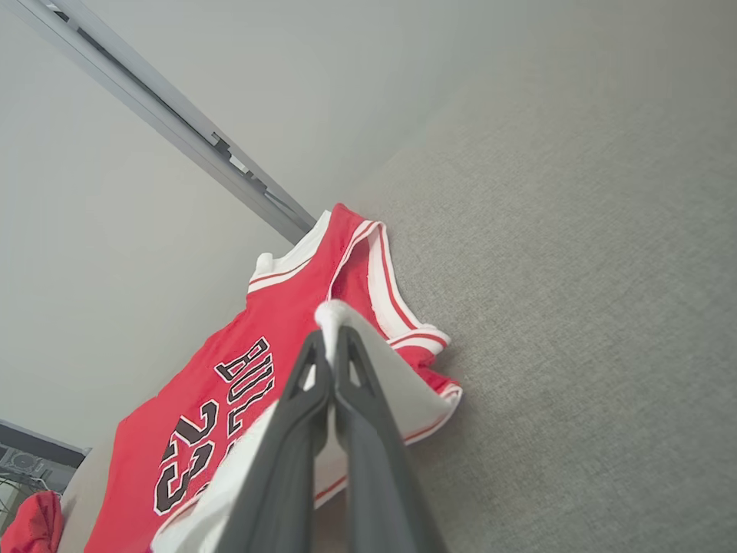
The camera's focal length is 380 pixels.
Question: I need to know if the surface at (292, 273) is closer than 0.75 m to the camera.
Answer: Yep.

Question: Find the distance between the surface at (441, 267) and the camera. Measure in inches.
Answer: 10.4 in.

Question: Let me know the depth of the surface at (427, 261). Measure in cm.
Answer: 27.7 cm.

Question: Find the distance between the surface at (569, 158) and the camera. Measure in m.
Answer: 0.254 m.

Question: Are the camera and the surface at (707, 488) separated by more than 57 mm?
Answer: Yep.

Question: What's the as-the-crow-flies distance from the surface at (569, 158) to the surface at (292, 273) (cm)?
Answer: 25.5 cm.

